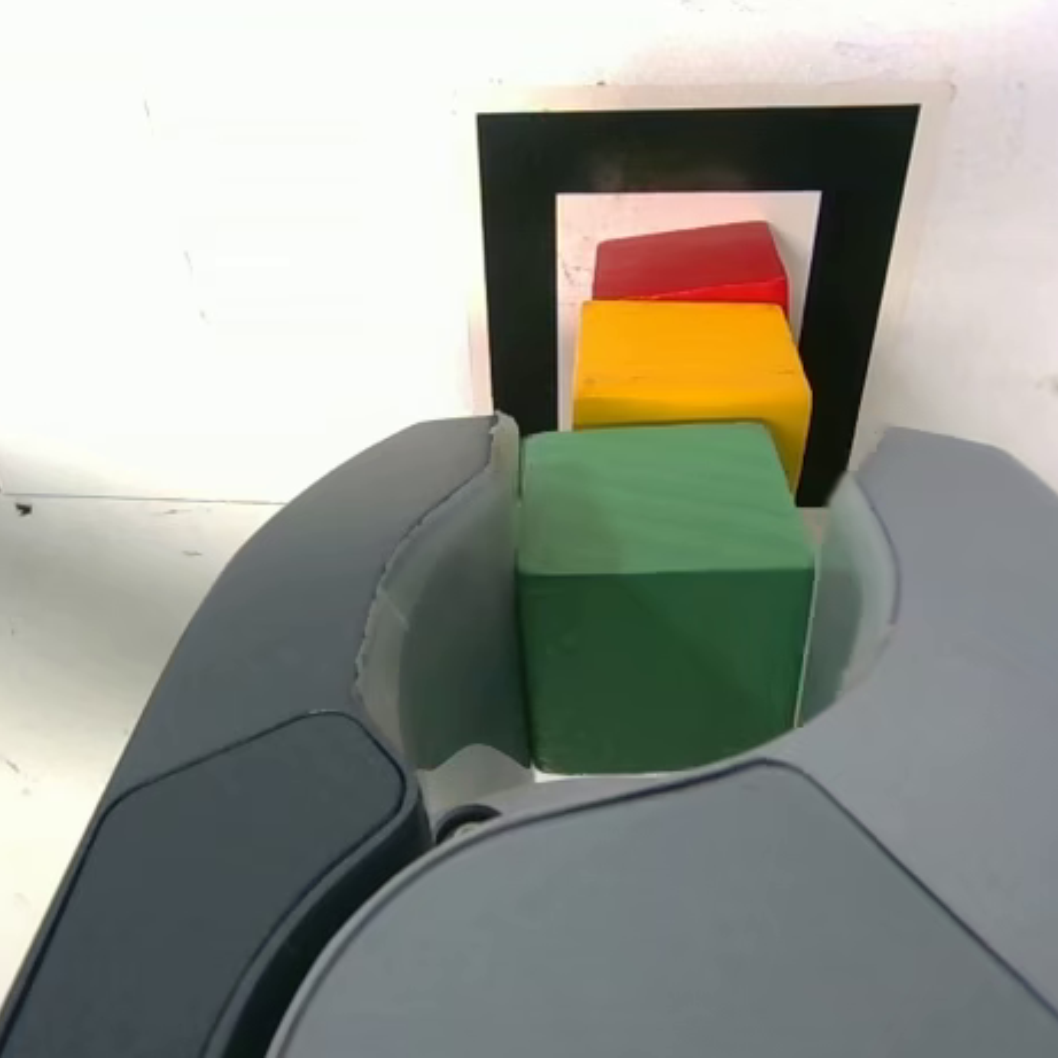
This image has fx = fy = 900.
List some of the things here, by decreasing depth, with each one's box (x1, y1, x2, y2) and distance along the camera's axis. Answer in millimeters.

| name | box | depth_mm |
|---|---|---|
| red block | [592, 223, 789, 314] | 192 |
| yellow block | [574, 301, 812, 489] | 164 |

